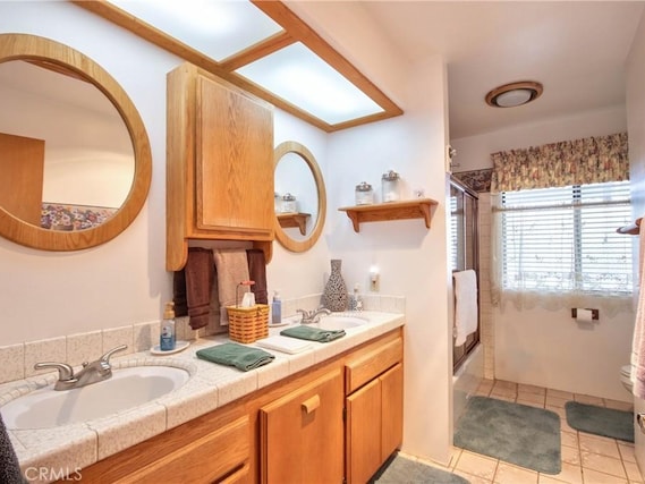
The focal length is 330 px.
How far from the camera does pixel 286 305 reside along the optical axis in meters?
2.13

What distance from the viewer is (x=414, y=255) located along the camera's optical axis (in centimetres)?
214

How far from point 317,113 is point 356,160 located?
16.4 inches

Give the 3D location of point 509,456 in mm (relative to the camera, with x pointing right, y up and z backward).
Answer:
(1168, -1335, -2022)

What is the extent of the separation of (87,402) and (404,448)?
1.84m

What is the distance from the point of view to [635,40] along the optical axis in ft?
5.91

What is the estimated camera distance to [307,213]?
235 cm

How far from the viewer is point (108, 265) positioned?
133 centimetres

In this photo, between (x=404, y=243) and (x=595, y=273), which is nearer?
(x=404, y=243)

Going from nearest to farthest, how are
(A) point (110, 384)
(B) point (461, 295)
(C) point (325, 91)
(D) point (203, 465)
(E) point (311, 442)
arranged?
1. (D) point (203, 465)
2. (A) point (110, 384)
3. (E) point (311, 442)
4. (C) point (325, 91)
5. (B) point (461, 295)

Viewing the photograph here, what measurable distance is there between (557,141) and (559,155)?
0.17m

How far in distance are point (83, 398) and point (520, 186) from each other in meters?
3.35

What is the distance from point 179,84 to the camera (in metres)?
1.46

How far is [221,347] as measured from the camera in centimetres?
138

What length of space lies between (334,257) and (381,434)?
118 cm

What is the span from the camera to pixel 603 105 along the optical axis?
2679 mm

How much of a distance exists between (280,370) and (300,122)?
1.66m

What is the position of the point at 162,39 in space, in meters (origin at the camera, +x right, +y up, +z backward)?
(-0.68, 0.87, -1.46)

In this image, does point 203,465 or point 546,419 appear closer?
point 203,465

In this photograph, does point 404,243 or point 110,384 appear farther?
point 404,243

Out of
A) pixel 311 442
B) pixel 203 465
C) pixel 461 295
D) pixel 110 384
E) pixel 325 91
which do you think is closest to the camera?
pixel 203 465

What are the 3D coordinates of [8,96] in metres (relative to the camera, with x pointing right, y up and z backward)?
(-1.03, 0.48, -1.13)

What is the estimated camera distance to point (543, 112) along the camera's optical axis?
282cm
